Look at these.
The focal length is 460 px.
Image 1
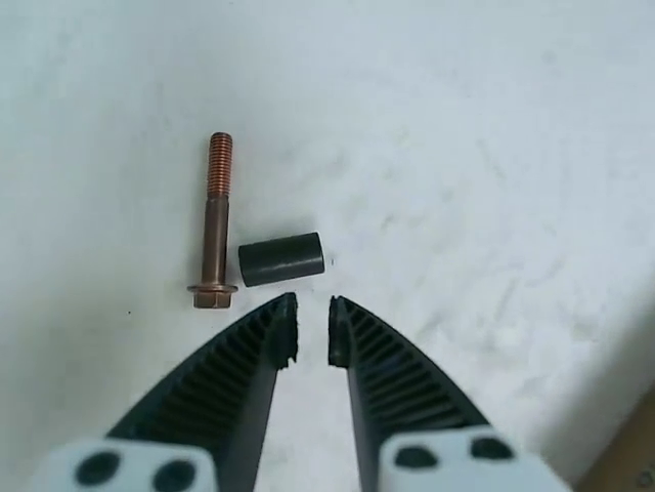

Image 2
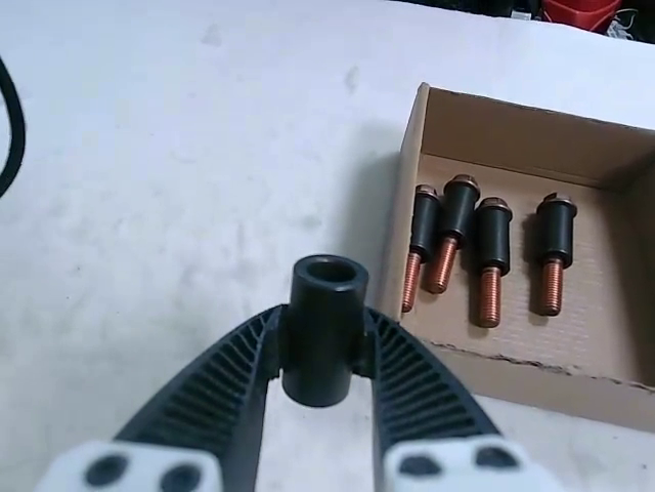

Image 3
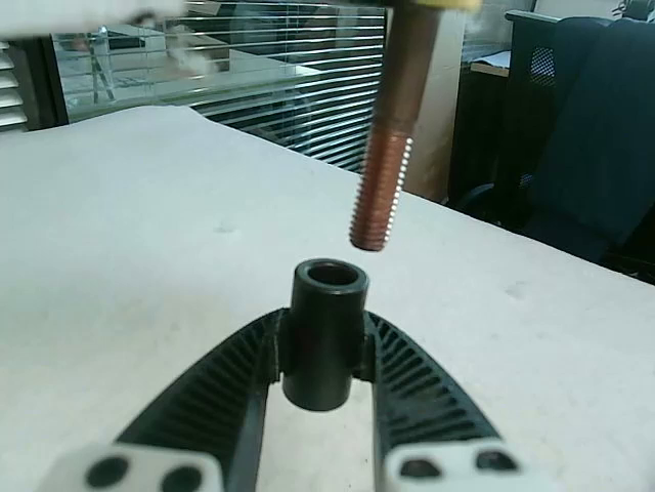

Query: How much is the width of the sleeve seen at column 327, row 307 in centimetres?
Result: 2.3 cm
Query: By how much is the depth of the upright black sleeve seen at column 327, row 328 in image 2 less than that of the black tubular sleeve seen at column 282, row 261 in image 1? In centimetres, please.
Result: 6.9 cm
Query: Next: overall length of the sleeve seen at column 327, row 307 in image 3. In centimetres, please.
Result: 4.3 cm
